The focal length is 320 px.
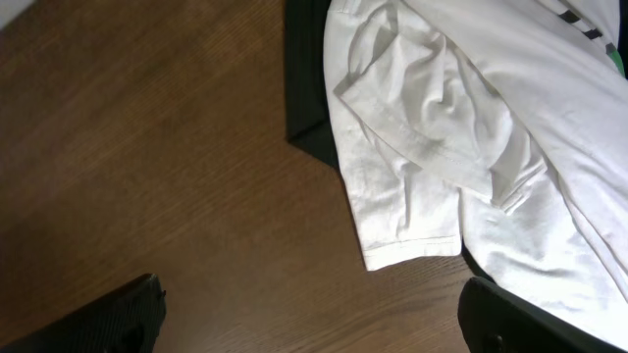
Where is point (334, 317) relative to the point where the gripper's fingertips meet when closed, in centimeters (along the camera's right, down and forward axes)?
(2.2, 9.8, 20.3)

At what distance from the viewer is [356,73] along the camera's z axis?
258mm

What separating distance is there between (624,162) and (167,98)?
360mm

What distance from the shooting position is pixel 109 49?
28.5 cm

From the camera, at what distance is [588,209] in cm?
23.2

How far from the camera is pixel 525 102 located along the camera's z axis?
22.8 cm

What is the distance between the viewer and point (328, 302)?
29.6 centimetres

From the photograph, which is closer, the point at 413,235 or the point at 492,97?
the point at 492,97

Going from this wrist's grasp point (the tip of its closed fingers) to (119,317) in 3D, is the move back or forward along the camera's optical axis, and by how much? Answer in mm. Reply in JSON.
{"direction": "back", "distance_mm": 22}

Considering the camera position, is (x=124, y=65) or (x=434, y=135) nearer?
(x=434, y=135)

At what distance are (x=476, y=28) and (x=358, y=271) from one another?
8.52 inches

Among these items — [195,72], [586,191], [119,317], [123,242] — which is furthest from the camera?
[123,242]

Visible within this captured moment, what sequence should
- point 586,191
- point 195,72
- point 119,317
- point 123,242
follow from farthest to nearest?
point 123,242
point 195,72
point 586,191
point 119,317

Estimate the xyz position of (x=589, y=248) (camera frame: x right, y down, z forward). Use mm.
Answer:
(216, 57, 245)

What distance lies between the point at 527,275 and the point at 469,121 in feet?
0.45

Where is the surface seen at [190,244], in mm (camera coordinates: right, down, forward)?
(-114, 66, 301)

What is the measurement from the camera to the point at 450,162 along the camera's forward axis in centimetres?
24.3

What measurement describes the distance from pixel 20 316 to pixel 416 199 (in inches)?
16.28

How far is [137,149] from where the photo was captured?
0.29m

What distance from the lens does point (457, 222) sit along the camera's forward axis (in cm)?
25.7

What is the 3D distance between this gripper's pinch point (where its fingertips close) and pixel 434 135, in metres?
0.19

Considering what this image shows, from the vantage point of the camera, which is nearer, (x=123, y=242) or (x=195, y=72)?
(x=195, y=72)

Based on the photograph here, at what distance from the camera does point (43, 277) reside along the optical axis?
1.050 ft

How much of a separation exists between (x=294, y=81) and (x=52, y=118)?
0.767 feet

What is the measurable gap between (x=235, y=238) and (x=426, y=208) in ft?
0.56

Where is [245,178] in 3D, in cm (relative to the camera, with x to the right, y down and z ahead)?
(-5.9, 0.3, 28.9)

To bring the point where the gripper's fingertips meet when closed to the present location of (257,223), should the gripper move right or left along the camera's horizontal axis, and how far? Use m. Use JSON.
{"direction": "left", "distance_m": 0.049}
